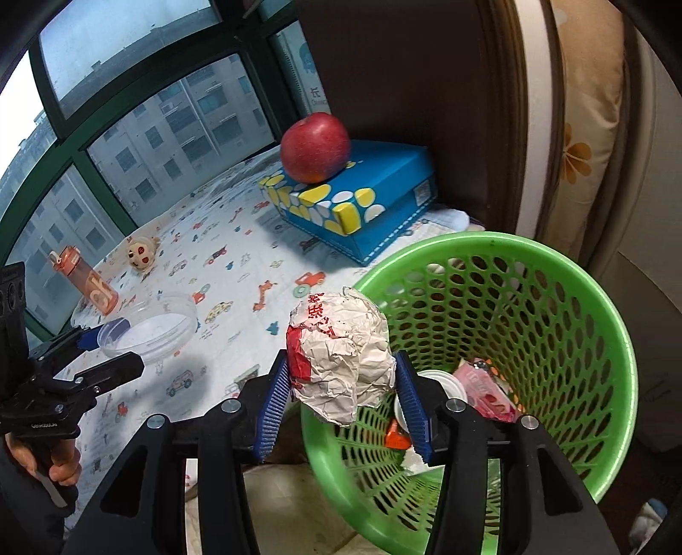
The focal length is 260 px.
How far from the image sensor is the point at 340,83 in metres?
0.313

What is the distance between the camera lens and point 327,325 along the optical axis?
10.3 cm

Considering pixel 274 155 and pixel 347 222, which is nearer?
pixel 347 222

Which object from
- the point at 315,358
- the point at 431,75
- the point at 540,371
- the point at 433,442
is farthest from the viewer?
the point at 540,371

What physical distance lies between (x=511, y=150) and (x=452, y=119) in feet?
0.248

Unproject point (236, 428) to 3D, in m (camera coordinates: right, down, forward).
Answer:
(-0.032, 0.042, 0.068)

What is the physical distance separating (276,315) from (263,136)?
748 mm

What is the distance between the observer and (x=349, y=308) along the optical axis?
0.376ft

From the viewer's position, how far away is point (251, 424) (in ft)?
0.231

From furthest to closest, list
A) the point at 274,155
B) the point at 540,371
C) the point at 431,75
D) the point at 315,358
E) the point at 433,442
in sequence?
the point at 274,155 > the point at 540,371 > the point at 431,75 > the point at 315,358 > the point at 433,442

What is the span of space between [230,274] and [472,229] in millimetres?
357

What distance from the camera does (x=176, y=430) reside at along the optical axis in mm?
65

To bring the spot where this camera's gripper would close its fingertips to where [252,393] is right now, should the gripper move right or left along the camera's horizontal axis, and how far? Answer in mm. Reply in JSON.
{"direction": "left", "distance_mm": 32}

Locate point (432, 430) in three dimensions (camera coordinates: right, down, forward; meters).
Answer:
(0.028, 0.043, 0.068)

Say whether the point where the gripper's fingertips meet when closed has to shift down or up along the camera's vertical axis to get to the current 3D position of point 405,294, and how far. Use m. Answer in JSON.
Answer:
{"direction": "up", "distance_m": 0.033}

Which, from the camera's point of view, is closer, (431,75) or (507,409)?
(431,75)

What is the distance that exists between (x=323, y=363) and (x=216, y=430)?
47 mm

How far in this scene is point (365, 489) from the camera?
142 mm

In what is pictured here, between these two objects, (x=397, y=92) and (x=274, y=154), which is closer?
(x=397, y=92)

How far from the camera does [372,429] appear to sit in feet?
0.822

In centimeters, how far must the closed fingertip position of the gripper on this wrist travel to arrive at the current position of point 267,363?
15.9

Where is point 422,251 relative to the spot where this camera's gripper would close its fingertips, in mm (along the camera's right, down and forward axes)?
(73, -72, 99)

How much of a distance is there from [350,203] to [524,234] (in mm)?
477

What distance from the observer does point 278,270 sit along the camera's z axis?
1.174 feet

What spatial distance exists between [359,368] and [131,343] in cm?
20.1

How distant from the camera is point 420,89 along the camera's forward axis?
0.735 feet

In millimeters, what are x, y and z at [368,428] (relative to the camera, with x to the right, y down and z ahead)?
(28, 140, 240)
